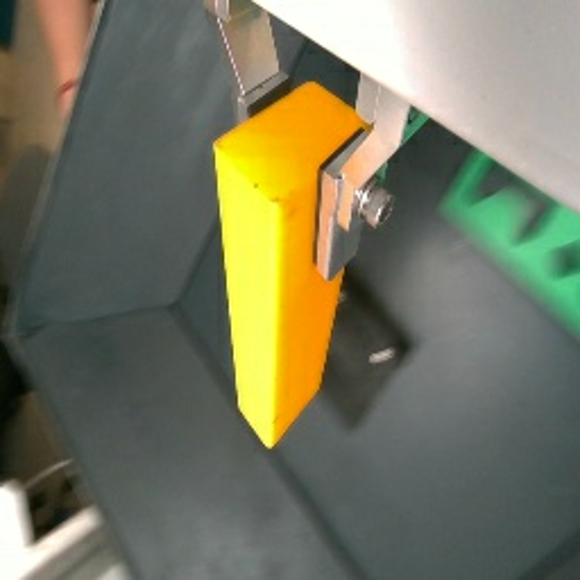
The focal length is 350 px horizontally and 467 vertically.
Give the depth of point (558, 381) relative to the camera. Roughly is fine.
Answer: 353 mm.
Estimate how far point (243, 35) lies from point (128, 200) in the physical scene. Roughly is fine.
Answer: 426 mm.
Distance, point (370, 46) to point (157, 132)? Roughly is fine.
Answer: 441 mm.
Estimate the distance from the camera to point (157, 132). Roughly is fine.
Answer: 460 mm.
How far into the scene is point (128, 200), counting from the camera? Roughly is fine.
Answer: 491 mm.
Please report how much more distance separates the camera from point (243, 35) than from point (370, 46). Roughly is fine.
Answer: 42 mm.
